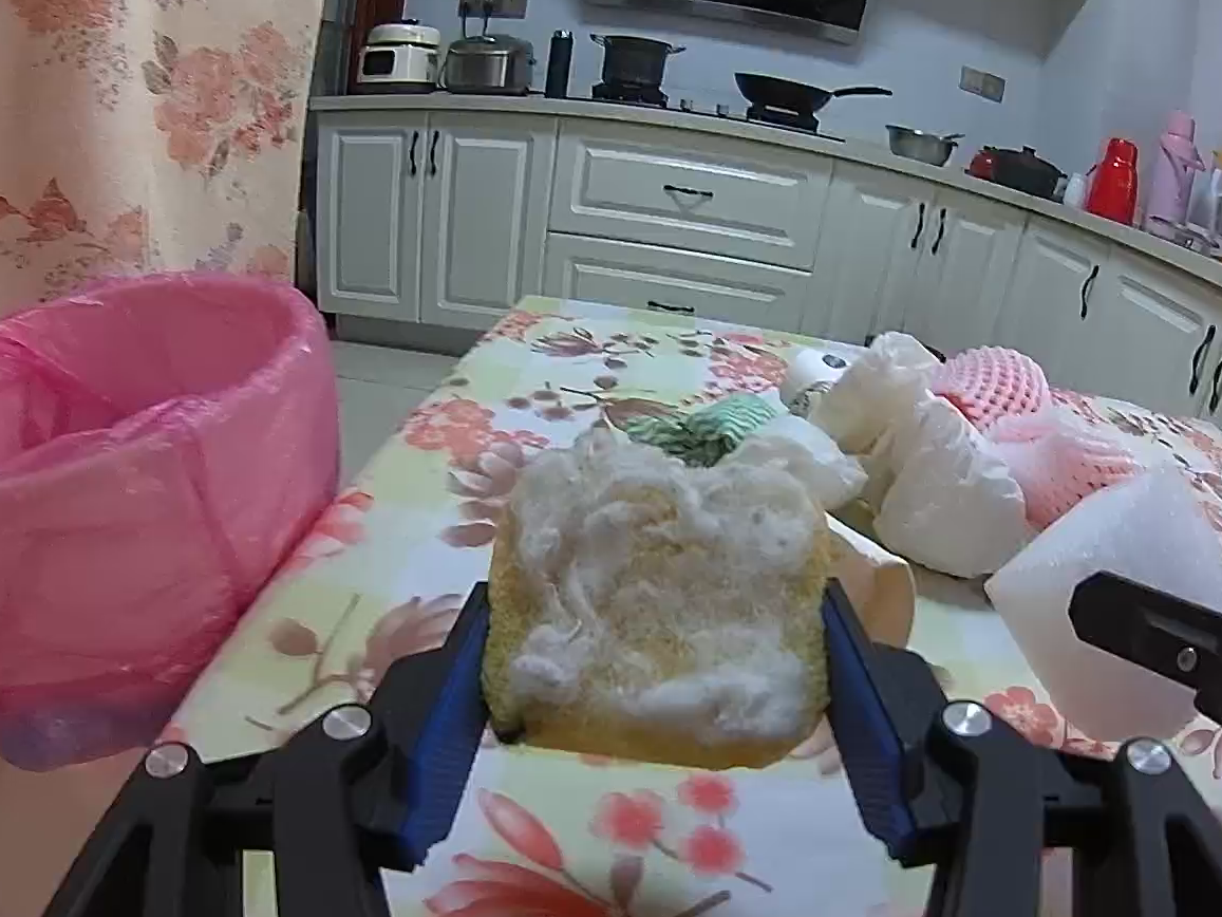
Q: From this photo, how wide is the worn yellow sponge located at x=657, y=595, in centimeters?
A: 5.6 centimeters
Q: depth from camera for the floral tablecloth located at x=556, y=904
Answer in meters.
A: 0.137 meters
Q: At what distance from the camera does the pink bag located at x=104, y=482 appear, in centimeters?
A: 14.4 centimeters
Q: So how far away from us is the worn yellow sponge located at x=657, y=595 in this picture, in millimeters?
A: 106 millimeters
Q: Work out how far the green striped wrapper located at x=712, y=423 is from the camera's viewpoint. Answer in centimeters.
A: 31.9 centimeters
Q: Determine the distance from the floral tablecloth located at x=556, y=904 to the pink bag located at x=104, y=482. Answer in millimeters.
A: 177 millimeters
